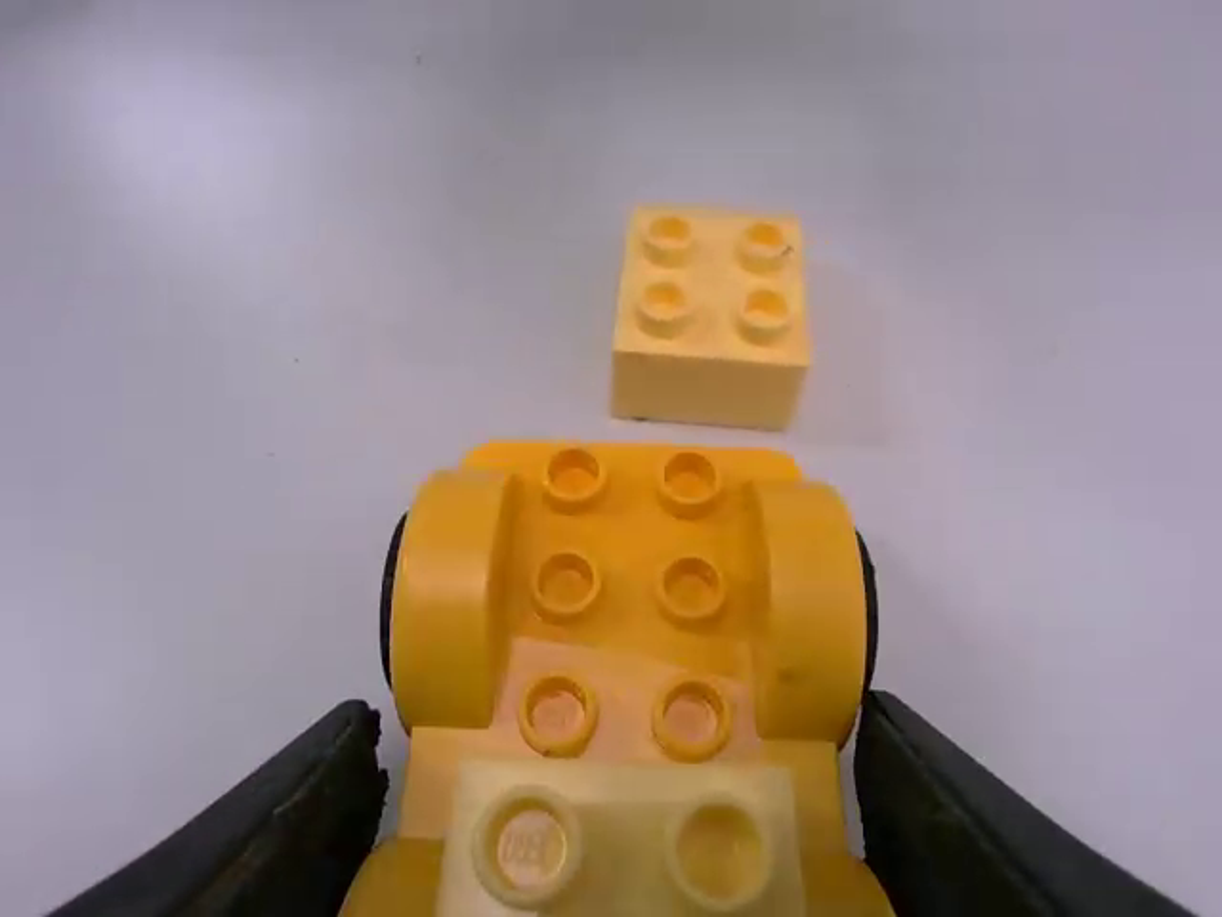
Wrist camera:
**Question:** Looking at the picture, what's the actual width of the loose brick @ (707, 318) (millimetres)? Digits only.
**Answer:** 32

**Question:** Please tell me the depth of the loose brick @ (707, 318) as seen from the camera. I need it in millimetres. Digits only.
**Answer:** 125

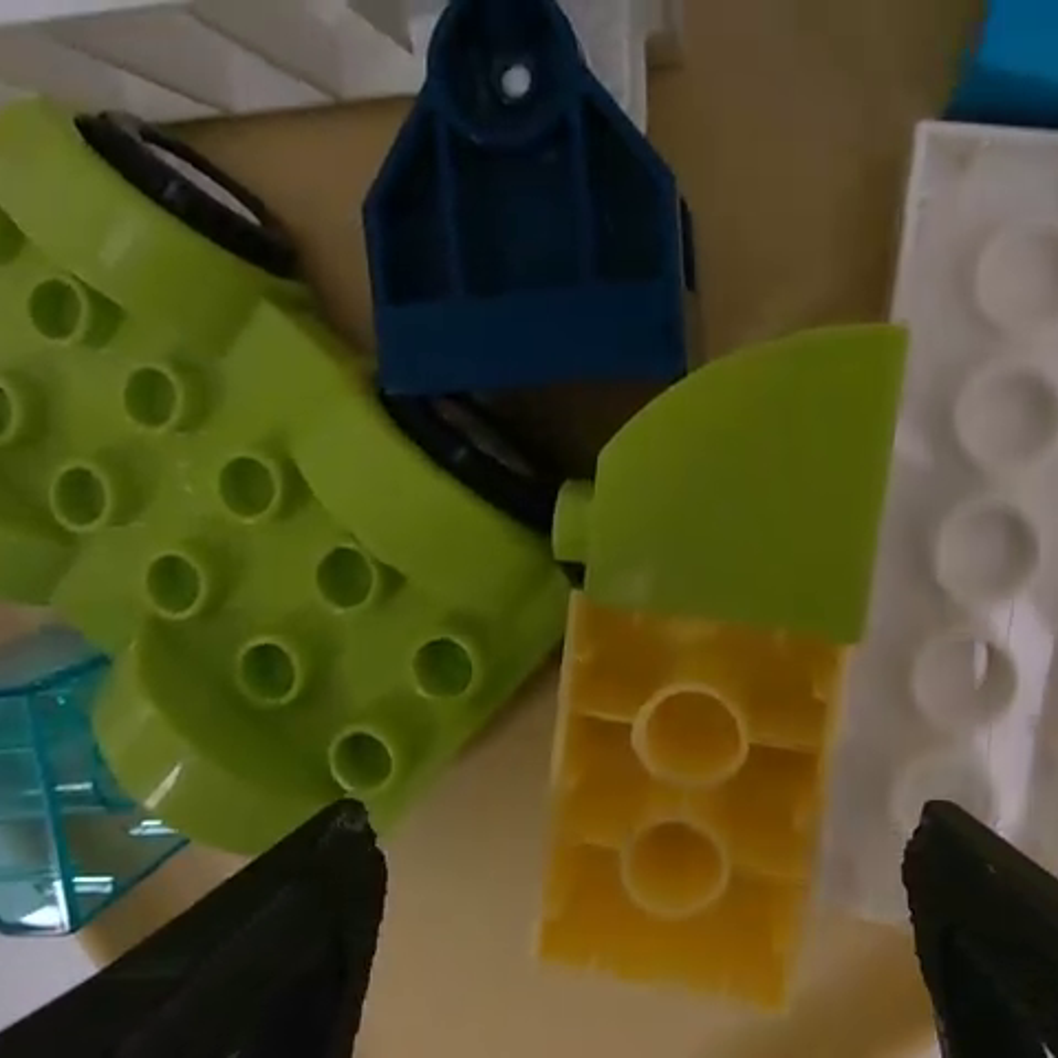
**Question:** Looking at the picture, what's the actual width of the quarter-round @ (761, 472) (millimetres)? Digits only.
**Answer:** 27

**Question:** Please tell me the depth of the quarter-round @ (761, 472) as seen from the camera. I need it in millimetres. Digits only.
**Answer:** 87

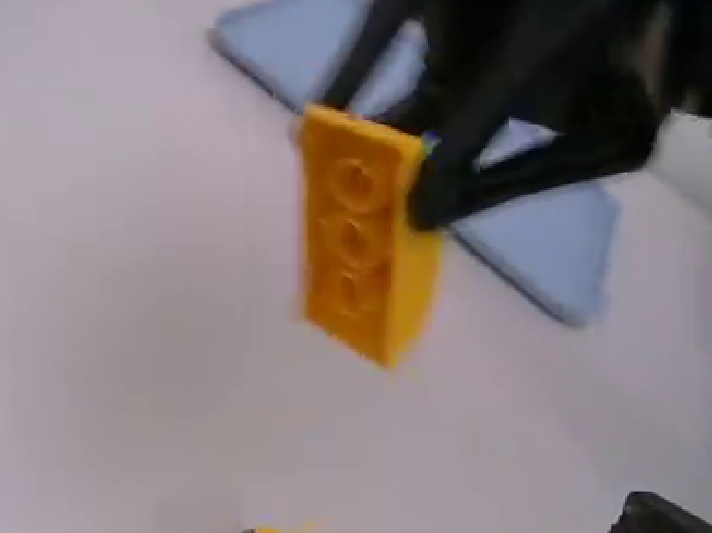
**Question:** Looking at the picture, what's the actual width of the yellow studded brick @ (358, 236) (millimetres)? Digits only.
**Answer:** 34

**Question:** Please tell me the depth of the yellow studded brick @ (358, 236) as seen from the camera. I need it in millimetres. Digits only.
**Answer:** 177

